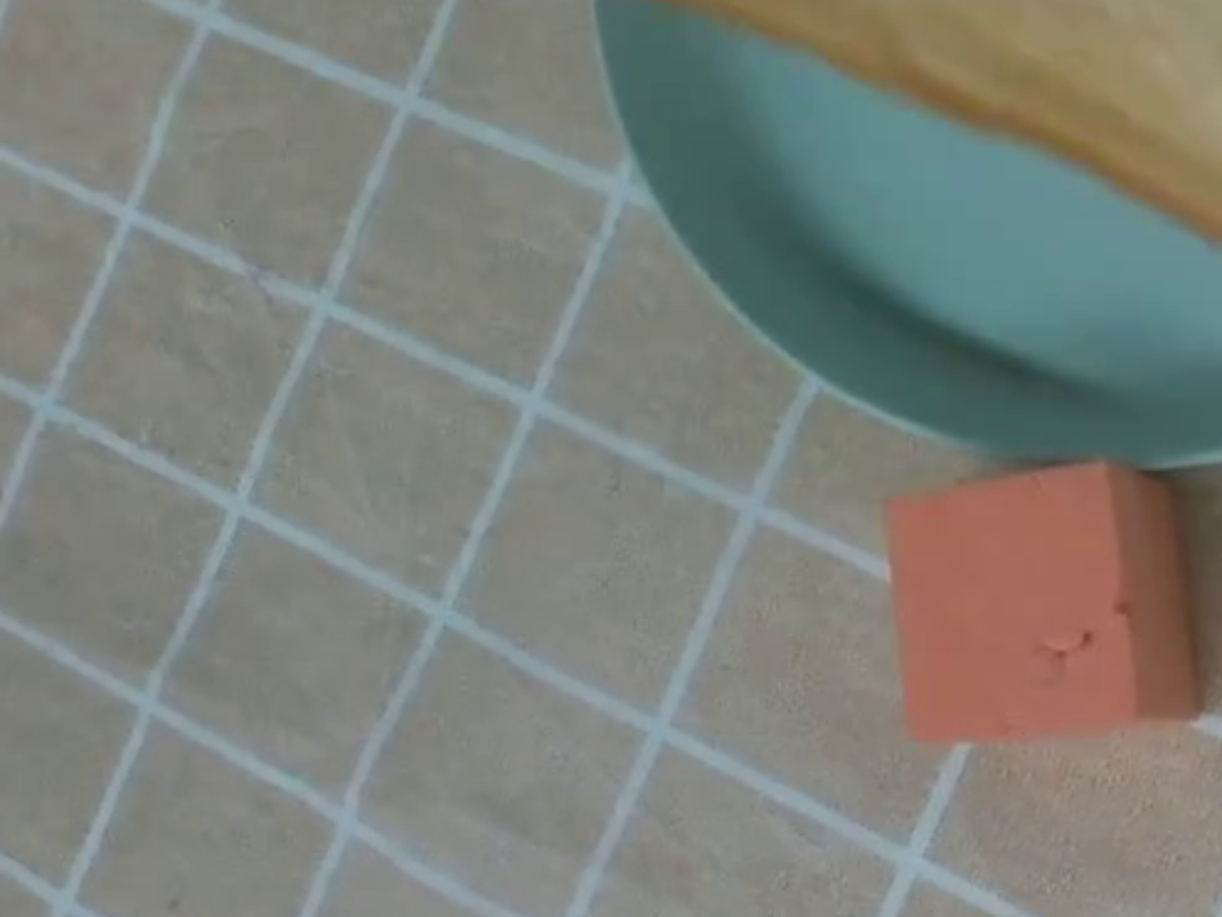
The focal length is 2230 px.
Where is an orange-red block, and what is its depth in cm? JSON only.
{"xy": [1035, 558], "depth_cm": 31.1}
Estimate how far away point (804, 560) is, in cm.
36.1
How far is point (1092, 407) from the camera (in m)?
0.34
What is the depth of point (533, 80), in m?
0.39
